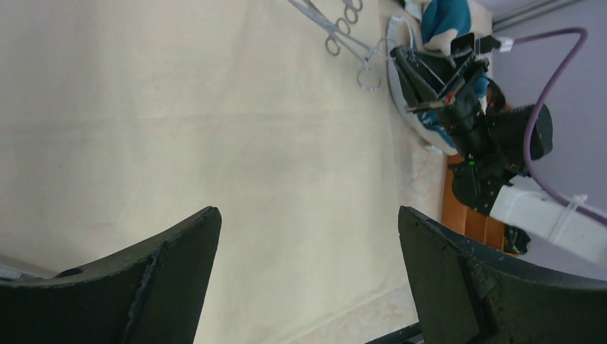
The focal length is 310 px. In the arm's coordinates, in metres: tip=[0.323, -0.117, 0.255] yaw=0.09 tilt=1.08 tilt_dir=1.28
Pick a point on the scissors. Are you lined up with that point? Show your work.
Scissors: pixel (338, 36)
Where the gripper would land if lowered vertically: (186, 204)
Gap right in the image ~ 0.213 m
Gap up in the image ~ 0.256 m
Image right, in the arm's axes = (cos(yaw), sin(yaw)) = (cos(0.09), sin(0.09)) = (0.996, 0.090)
Image up, in the arm's axes = (-sin(yaw), cos(yaw)) = (-0.090, 0.996)
Move = gap right * image right + gap up * image up = 0.213 * (0.996, 0.090) + 0.256 * (-0.090, 0.996) = (0.189, 0.274) m
New position = tip + move = (0.323, -0.117) + (0.189, 0.274) = (0.512, 0.157) m
Length of the move = sqrt(0.189**2 + 0.274**2) = 0.333 m
Lined up (within 0.02 m)? 0.333 >= 0.02, so no
